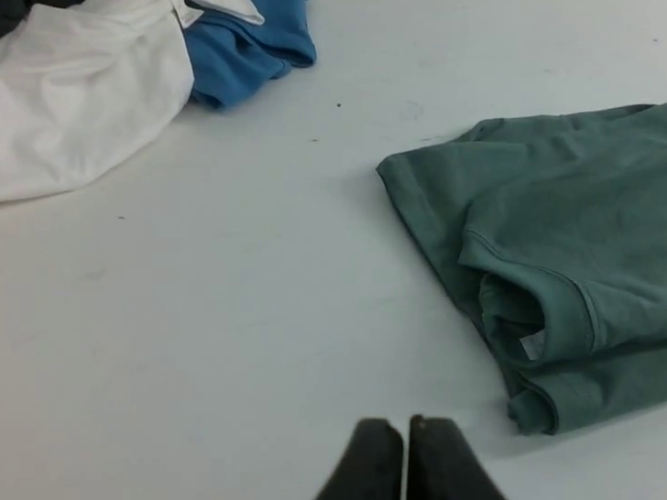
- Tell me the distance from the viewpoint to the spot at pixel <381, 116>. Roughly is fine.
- 0.60 m.
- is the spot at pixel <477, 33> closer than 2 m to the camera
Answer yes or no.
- Yes.
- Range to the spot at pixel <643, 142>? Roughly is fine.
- 0.53 m.
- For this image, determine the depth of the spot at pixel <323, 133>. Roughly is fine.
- 0.58 m.
